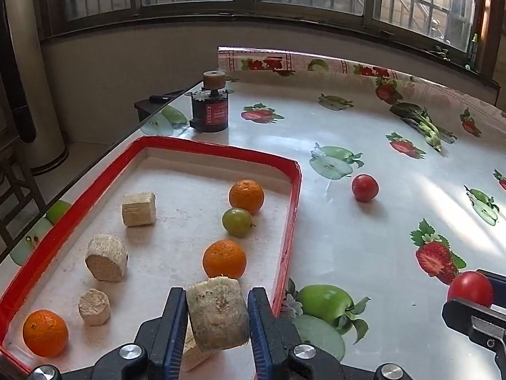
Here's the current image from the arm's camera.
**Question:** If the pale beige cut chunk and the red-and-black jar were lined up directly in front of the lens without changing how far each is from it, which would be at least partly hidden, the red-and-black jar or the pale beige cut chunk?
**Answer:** the red-and-black jar

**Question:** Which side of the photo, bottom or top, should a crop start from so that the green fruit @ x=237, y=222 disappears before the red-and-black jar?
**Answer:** bottom

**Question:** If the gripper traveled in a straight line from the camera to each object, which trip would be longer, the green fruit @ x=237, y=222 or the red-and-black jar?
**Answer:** the red-and-black jar

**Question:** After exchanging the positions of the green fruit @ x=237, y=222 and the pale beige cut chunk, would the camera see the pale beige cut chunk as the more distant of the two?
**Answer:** yes

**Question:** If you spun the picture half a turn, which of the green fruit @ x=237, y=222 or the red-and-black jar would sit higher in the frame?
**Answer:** the green fruit

